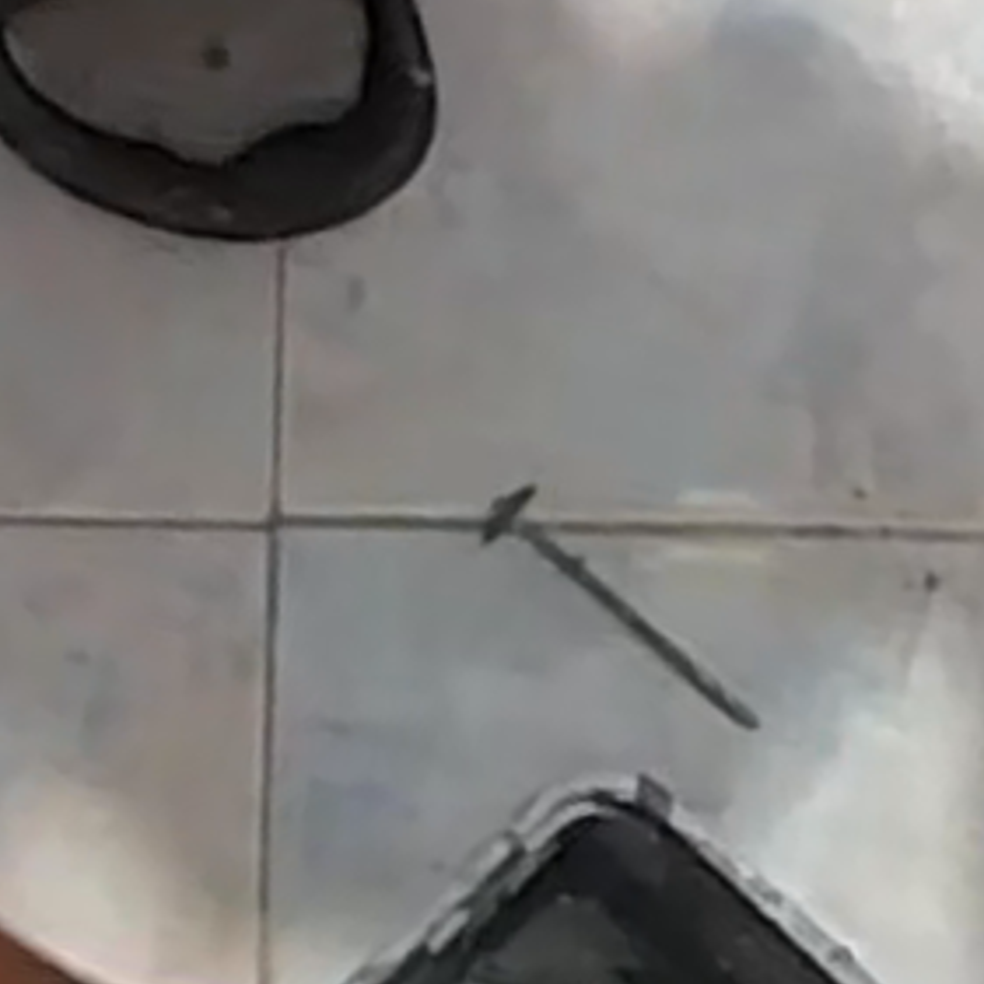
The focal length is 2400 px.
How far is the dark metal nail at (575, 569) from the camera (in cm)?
58.9
